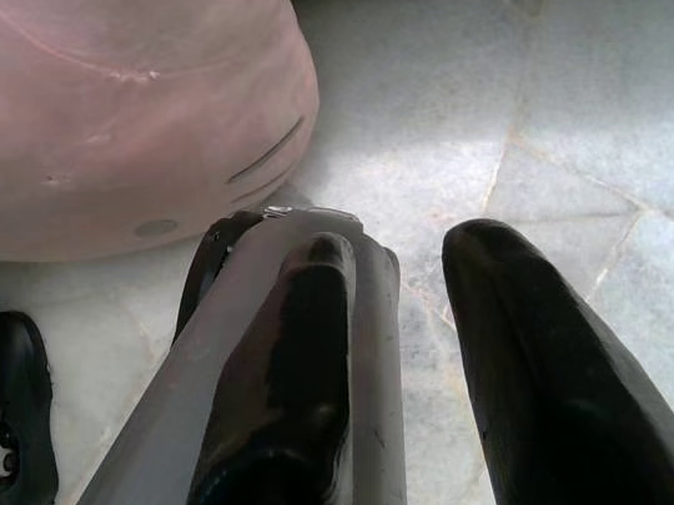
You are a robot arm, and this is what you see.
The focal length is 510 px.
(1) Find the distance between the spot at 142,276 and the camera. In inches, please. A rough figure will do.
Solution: 20 in.
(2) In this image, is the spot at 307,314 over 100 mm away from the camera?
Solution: No.
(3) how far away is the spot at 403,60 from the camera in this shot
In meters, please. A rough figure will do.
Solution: 0.50 m.
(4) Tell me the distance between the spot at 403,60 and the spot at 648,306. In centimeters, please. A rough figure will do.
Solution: 34 cm.
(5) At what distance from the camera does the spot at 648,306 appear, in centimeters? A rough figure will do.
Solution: 50 cm.
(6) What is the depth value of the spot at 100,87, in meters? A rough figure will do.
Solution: 0.24 m.
